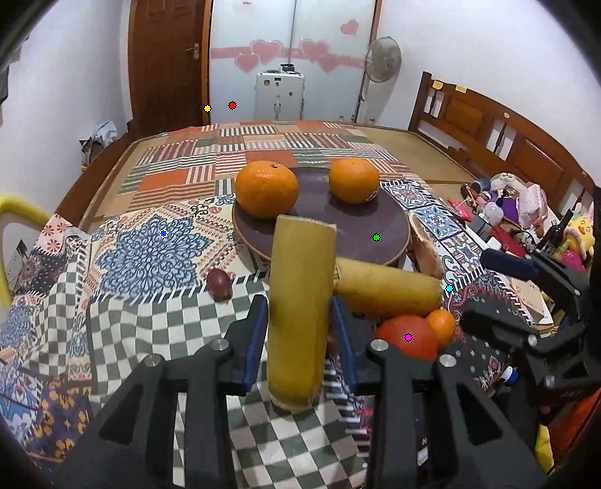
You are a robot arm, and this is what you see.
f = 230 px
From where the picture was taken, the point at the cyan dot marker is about 21 cm away.
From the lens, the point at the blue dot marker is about 24 cm away.
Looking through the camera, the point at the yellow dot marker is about 164 cm away.
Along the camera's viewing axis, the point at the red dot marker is 172 cm out.
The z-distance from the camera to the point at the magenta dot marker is 12 cm.
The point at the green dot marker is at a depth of 24 cm.
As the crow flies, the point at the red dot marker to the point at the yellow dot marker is 22 cm.
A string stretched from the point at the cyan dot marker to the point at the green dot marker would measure 10 cm.
